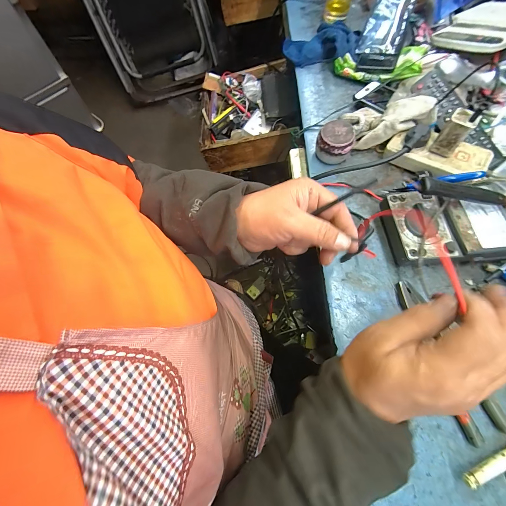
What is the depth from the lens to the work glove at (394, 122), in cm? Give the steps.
Edge pixels: (353, 128), (436, 101)
True span parallel to the image plane ≈ 15.6 cm
Span in the image = √((436 - 353)² + (128 - 101)²) = 87 px
Focal length ≈ 250 px
Depth = focal length × true span / span in the image = 250 × 15.6 / 87 = 44.8 cm
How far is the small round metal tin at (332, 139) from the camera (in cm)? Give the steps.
Edge pixels: (335, 119), (335, 165)
True span parallel to the image plane ≈ 8.0 cm
Span in the image = 165 - 119 = 46 px
Depth = focal length × true span / span in the image = 250 × 8.0 / 46 = 43.5 cm
